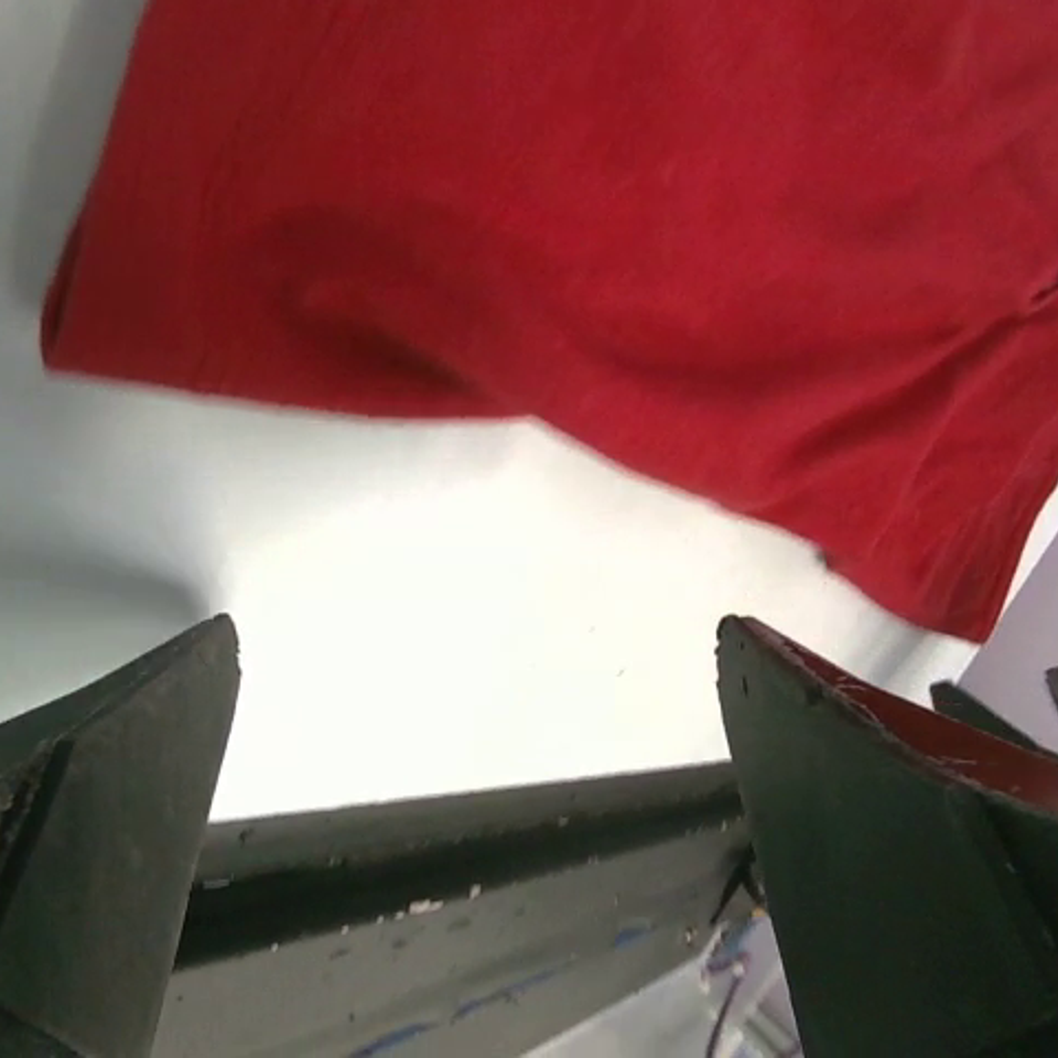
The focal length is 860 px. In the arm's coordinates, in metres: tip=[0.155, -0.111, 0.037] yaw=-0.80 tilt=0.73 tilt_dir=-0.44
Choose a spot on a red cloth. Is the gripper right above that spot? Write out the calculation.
Red cloth: at (829, 263)
Going straight down, the gripper lands at: (364, 549)
Offset right in the picture ≈ 0.134 m
Offset up in the picture ≈ 0.029 m
Picture right, in the arm's axes = (cos(yaw), sin(yaw)) = (cos(-0.80), sin(-0.80)) = (0.697, -0.717)
Picture up, in the arm's axes = (-sin(yaw), cos(yaw)) = (0.717, 0.697)
Move = offset right × picture right + offset up × picture up = 0.134 × (0.697, -0.717) + 0.029 × (0.717, 0.697) = (0.114, -0.076) m
Goal = tip + move = (0.155, -0.111) + (0.114, -0.076) = (0.269, -0.187) m
Distance to move = √(0.114² + (-0.076)²) = 0.137 m
Lined up (within 0.02 m)? 0.137 ≥ 0.02, so no
